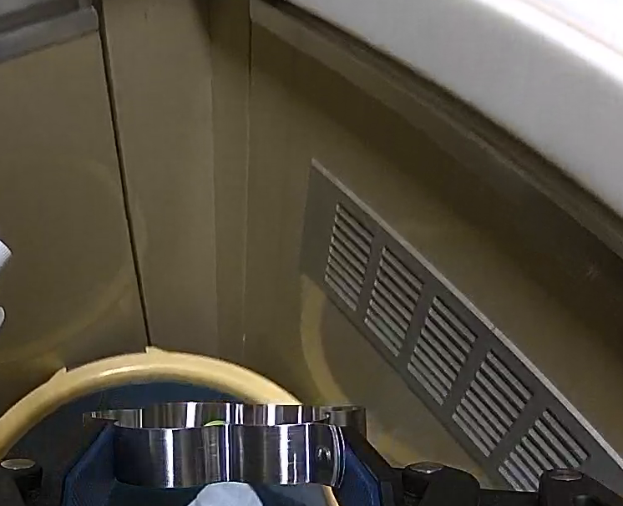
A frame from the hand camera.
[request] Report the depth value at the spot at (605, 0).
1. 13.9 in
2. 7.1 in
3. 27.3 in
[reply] 2.
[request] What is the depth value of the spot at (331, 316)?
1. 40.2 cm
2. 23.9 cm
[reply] 1.
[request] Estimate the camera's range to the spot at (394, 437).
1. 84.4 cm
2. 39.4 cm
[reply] 2.
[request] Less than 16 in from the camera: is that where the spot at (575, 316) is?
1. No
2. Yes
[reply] 2.
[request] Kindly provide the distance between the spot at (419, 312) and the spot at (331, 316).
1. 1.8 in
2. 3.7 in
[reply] 2.
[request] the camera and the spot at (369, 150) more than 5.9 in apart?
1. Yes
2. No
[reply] 1.
